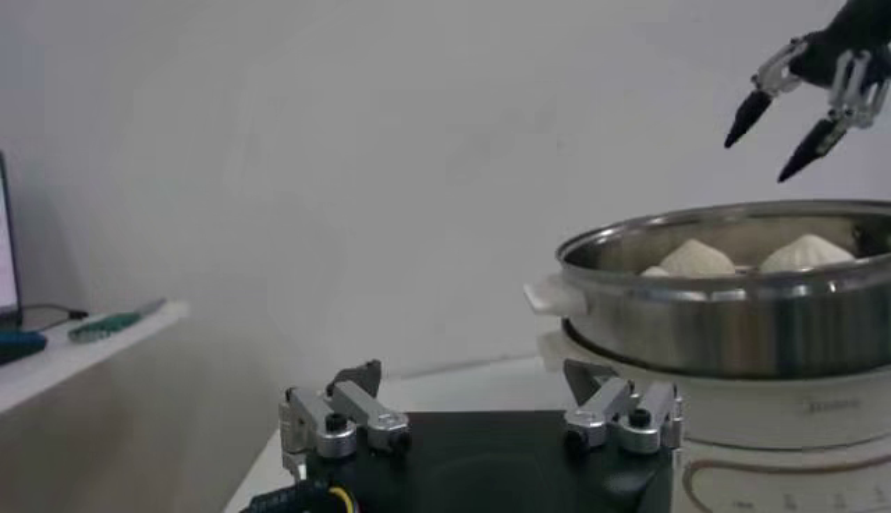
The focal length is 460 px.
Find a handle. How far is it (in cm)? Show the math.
Location: (554, 299)
Edge pixels: (526, 295), (584, 295)
Size in pixels = 584 − 526 = 58 px
Actual size ≈ 5.4 cm
Distance = focal length × actual size ÷ size in pixels = 460 × 5.4 ÷ 58 = 42.8 cm
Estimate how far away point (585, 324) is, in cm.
40.2
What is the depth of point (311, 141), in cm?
69.2
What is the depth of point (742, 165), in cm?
70.0
